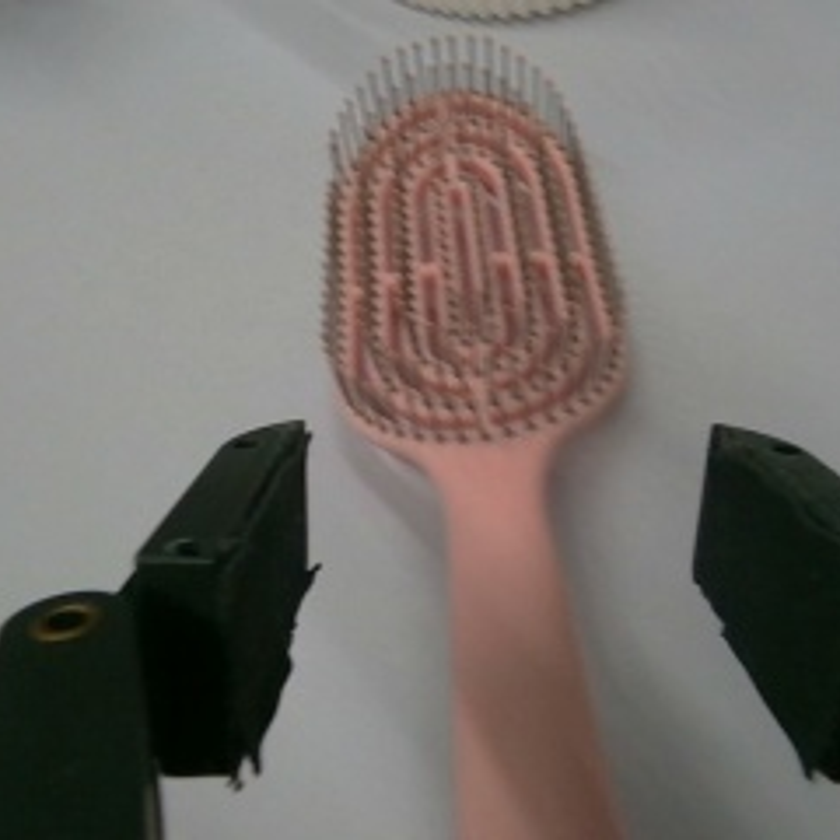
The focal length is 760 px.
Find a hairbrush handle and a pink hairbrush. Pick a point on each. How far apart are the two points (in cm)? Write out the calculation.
Hairbrush handle: at (530, 764), depth ≈ 12.0 cm
Pink hairbrush: at (474, 320), depth ≈ 18.4 cm
Offset in the image plane ≈ 7.9 cm
Depth offset = 18.4 − 12.0 = 6.4 cm
Distance = √(offset in the image plane² + depth offset²) = √(7.9² + 6.4²) = 10.2 cm
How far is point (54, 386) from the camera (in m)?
0.211
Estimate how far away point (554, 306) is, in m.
0.184
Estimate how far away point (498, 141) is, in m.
0.214
